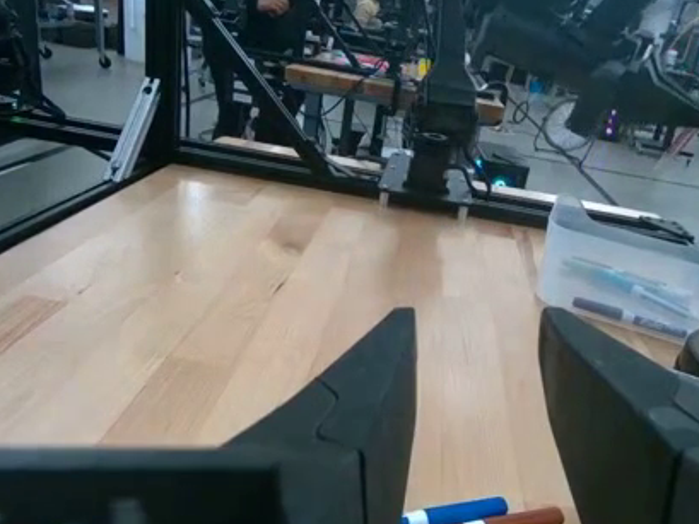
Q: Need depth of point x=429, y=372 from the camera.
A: 0.41 meters
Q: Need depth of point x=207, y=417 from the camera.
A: 0.34 meters
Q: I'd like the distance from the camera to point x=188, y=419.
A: 0.34 meters
